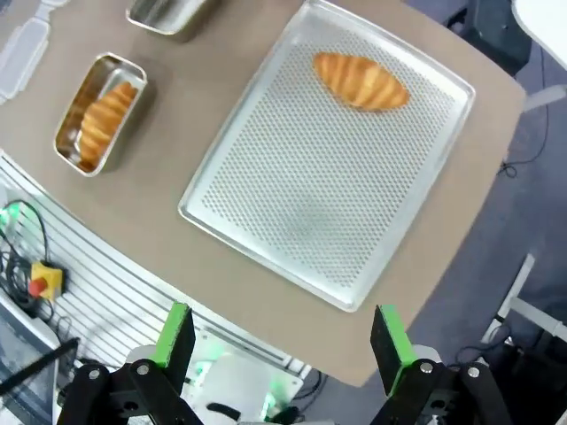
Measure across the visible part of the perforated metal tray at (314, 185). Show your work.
True size ≈ 30.8 cm
Opposite edges: (241, 99), (421, 204)
Size in the image = √((421 - 241)² + (204 - 99)²) = 208 px
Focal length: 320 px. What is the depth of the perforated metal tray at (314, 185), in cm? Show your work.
Distance = focal length × true size / size in the image = 320 × 30.8 / 208 = 47.4 cm
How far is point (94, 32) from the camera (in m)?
0.464
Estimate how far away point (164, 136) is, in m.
0.469
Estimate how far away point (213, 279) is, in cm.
48.1
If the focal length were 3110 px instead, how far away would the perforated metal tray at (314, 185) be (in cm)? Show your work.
Distance = focal length × true size / size in the image = 3110 × 30.8 / 208 = 460.5 cm
